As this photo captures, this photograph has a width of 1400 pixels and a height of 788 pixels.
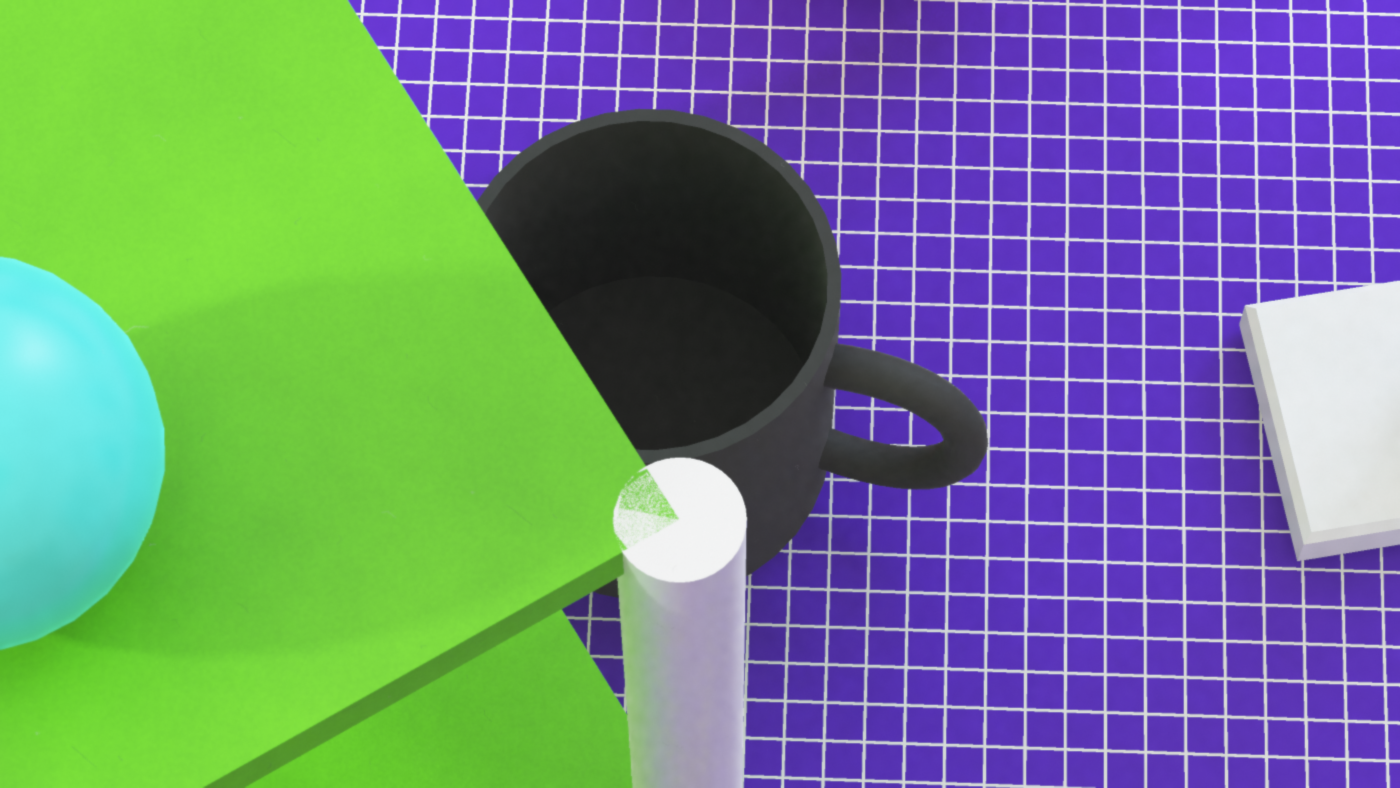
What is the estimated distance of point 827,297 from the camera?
2.772 feet

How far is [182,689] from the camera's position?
573mm

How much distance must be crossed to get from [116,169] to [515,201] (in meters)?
0.267

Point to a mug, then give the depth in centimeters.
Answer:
(714,312), 93.4 centimeters

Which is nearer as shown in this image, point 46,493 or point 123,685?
point 46,493

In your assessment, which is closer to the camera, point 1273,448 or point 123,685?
point 123,685

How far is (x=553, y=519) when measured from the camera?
0.583 m

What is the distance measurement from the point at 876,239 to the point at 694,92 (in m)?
0.059

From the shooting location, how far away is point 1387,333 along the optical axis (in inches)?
36.18

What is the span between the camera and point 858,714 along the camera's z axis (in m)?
0.899

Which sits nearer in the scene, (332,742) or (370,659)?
(370,659)

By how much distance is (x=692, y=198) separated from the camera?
895 mm

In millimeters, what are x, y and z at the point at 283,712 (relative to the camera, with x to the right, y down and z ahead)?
(-61, 46, 572)

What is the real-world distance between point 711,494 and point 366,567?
5.2 cm

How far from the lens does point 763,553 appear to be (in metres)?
0.906

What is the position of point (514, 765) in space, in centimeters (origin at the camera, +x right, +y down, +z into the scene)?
(-3.4, 6.9, 72.7)

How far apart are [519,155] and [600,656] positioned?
12.3 centimetres

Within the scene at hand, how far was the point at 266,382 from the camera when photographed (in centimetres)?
59.2
